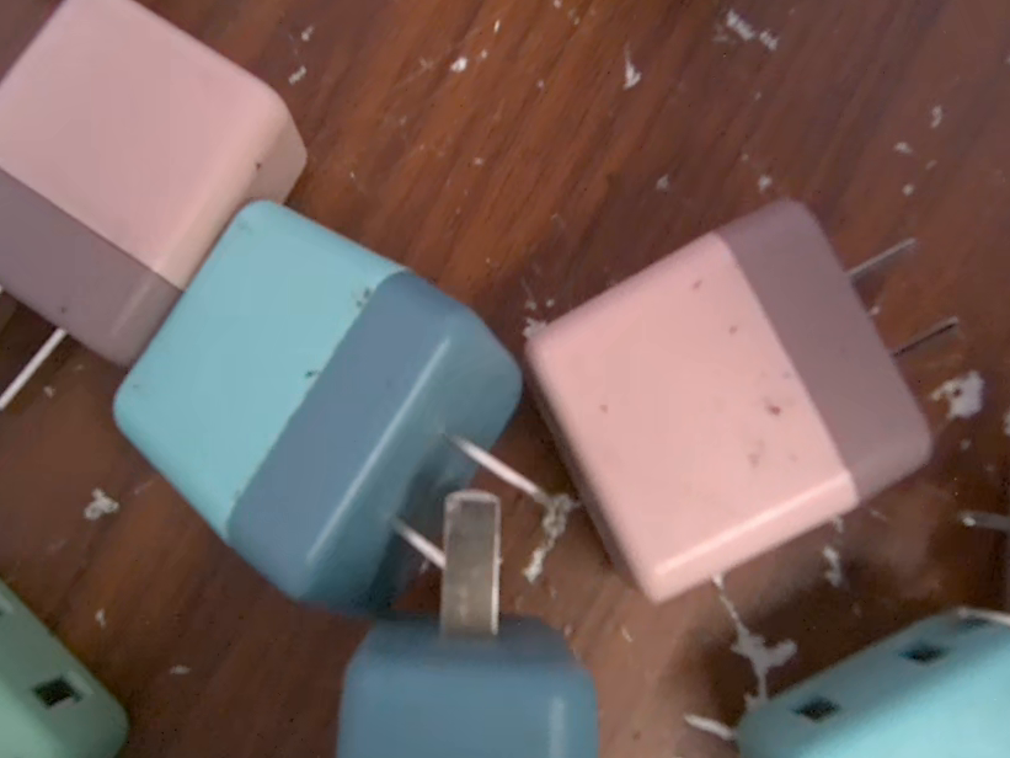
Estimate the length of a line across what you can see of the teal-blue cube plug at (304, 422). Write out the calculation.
Real size ≈ 4.3 cm
Opposite edges: (225, 541), (406, 271)
Size in the image = √((406 - 225)² + (541 - 271)²) = 325 px
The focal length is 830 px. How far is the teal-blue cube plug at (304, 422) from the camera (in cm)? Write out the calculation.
Depth = focal length × real size / size in the image = 830 × 4.3 / 325 = 11.0 cm
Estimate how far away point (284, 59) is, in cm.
15.0
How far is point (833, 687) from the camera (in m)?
0.12
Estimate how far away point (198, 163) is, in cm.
12.1
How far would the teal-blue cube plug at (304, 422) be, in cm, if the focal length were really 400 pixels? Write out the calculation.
Depth = focal length × real size / size in the image = 400 × 4.3 / 325 = 5.3 cm
